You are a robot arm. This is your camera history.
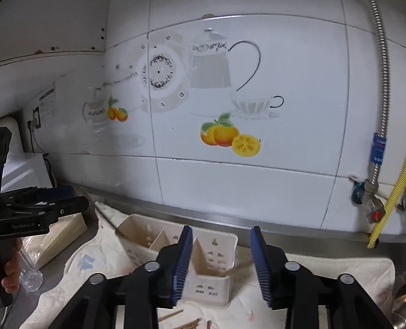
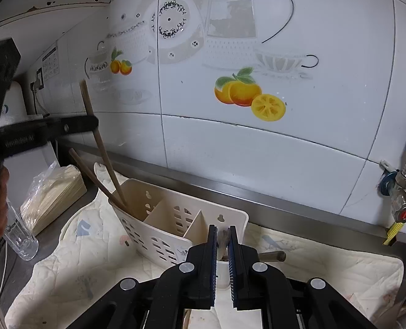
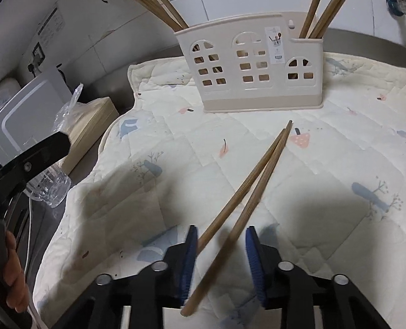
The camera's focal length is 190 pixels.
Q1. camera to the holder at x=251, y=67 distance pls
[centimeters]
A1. 22.3 cm.

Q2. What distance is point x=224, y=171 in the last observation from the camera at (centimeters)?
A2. 20.2 cm.

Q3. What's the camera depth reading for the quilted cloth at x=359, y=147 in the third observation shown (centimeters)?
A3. 16.4 cm.

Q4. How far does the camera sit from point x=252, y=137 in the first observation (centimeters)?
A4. 28.6 cm.

